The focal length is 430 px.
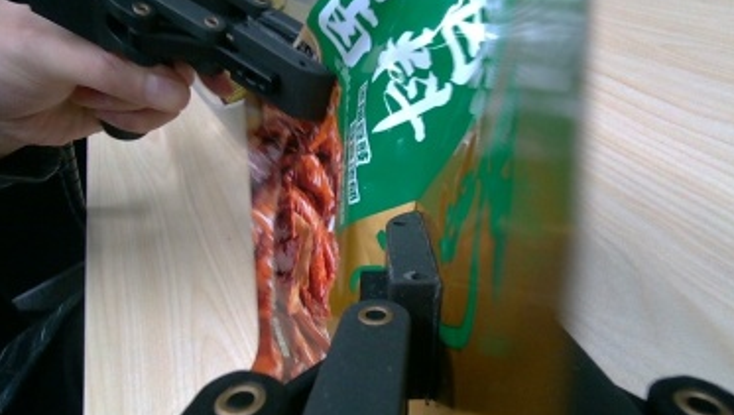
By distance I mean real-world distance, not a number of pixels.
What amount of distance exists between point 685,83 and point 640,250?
13.7 cm

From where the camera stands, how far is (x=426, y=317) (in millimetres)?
78

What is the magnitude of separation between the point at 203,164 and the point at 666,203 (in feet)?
1.037

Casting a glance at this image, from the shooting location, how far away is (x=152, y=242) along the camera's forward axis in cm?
29.7

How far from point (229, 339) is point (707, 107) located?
11.69 inches

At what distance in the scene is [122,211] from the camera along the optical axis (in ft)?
1.101

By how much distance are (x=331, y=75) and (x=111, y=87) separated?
0.318 feet

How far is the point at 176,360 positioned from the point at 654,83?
0.326m

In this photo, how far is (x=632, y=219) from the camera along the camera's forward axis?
203 mm

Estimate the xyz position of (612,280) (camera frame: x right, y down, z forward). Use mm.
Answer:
(109, 32, 185)

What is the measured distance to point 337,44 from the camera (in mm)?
150

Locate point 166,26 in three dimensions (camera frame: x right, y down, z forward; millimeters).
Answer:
(-73, -66, 158)

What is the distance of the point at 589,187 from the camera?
223 millimetres

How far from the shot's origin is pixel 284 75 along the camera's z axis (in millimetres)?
159

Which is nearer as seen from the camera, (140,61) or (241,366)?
(140,61)

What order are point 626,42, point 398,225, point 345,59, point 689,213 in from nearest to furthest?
point 398,225, point 345,59, point 689,213, point 626,42

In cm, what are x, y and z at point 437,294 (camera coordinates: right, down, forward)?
(1.3, 1.6, 7.7)

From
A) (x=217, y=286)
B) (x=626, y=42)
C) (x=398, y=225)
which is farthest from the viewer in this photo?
(x=626, y=42)

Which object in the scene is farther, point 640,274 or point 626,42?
point 626,42

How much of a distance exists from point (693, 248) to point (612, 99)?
4.73 inches

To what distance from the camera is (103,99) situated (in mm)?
203

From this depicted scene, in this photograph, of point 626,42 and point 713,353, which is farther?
point 626,42

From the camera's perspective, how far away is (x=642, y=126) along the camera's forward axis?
0.242 metres
